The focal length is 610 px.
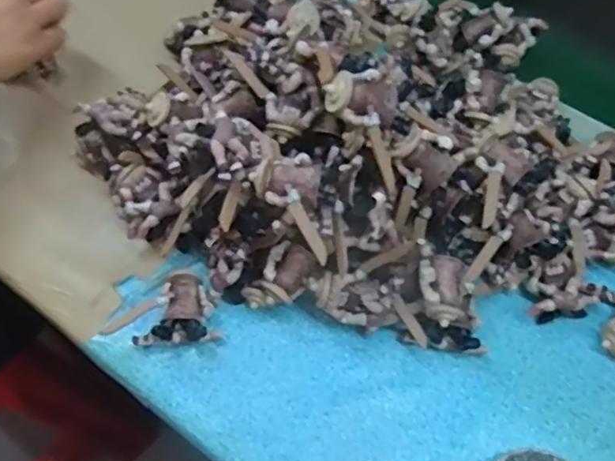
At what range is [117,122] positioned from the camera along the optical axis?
0.488m

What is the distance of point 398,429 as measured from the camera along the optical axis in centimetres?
44.1

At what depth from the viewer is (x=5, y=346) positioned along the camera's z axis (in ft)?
2.193

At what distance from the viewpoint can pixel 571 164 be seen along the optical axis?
19.84 inches

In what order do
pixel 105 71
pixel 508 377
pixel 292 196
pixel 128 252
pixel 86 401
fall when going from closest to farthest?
1. pixel 292 196
2. pixel 508 377
3. pixel 128 252
4. pixel 105 71
5. pixel 86 401

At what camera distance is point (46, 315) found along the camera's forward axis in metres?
0.491

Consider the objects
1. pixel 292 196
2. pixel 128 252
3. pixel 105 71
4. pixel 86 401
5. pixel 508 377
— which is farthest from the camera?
pixel 86 401

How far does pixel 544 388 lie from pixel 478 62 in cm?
27.0

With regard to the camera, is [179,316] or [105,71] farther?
[105,71]

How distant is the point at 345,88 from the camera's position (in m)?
0.395

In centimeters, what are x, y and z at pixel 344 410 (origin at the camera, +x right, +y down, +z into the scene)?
(2.7, 13.2, 44.9)

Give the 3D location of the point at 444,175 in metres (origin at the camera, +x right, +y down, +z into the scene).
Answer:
(0.097, -0.039, 0.432)

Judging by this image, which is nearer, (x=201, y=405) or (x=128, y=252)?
(x=201, y=405)

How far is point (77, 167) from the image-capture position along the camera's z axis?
1.815 ft

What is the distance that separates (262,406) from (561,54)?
2.505 feet

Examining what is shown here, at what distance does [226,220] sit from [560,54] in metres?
0.734

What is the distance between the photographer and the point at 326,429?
0.443m

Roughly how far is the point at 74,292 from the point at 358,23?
351 mm

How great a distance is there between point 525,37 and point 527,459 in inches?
15.76

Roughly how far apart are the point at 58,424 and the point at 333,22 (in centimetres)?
72.5

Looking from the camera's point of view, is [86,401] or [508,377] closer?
[508,377]

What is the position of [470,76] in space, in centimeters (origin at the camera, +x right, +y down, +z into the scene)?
(13.9, -13.2, 52.0)

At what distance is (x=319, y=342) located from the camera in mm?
474
